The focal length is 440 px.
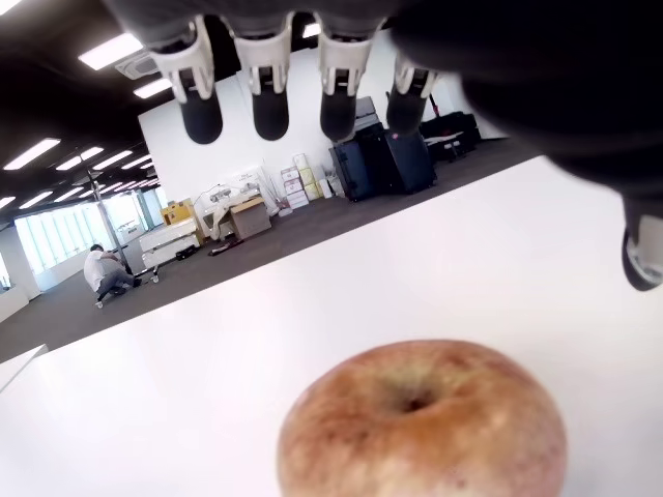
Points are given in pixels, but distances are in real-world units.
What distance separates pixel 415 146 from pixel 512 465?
13.417 ft

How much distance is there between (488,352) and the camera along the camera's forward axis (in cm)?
11.0

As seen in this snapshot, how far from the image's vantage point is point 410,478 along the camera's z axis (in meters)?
0.076

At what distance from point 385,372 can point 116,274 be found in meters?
4.549

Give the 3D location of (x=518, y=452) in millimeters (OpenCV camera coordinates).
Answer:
(41, 43, 77)

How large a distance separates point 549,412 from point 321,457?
0.182 ft

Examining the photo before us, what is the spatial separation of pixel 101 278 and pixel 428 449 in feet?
14.926

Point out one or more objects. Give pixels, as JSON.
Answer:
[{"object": "apple", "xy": [425, 425]}]

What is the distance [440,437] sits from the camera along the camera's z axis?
0.081 m

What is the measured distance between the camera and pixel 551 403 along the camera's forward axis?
0.301 feet

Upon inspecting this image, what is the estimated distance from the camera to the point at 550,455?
3.14 inches

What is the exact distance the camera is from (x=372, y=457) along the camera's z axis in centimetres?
8.3

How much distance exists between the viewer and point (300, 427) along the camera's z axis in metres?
0.100

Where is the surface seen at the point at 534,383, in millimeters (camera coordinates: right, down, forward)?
(52, 34, 96)

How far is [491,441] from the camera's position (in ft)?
0.258
